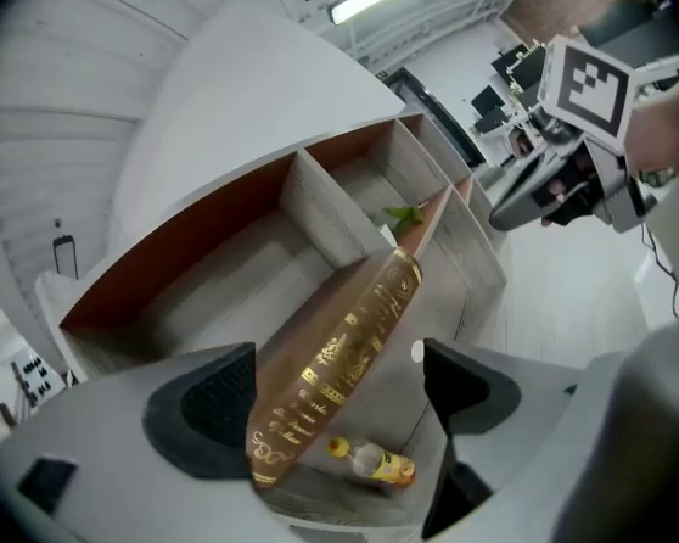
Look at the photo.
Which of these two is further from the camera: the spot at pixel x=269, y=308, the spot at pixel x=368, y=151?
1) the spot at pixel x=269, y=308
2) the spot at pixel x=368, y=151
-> 2
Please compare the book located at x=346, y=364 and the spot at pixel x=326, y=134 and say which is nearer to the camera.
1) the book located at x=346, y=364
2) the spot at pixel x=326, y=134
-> 1
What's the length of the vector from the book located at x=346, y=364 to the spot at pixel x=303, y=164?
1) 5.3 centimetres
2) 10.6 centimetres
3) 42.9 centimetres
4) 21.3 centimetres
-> 4
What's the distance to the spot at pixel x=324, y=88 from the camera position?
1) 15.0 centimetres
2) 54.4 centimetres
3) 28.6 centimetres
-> 2
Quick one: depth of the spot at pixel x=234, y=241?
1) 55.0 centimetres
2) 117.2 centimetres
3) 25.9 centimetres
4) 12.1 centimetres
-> 3
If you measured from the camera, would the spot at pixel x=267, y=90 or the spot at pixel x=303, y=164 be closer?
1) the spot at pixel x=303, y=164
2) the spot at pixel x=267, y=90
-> 1
